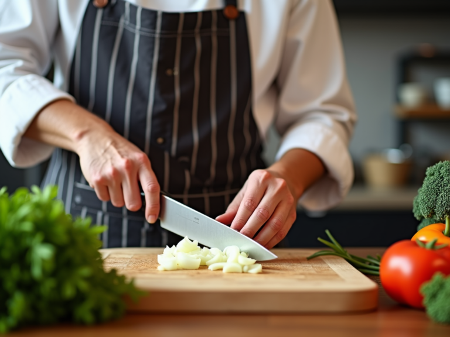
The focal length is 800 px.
How far does the wooden cutting board near (248, 290) extend at its longest?
A) 34.0 cm B) 18.8 cm C) 111.6 cm D) 61.6 cm
A

How wide is the chef's knife near (206, 229), for grasping purposes?
A) 2.7 cm B) 4.0 cm
B

For the chef's knife near (206, 229) and the wooden cutting board near (248, 290), which is farther from the camera?
A) the wooden cutting board B) the chef's knife
B

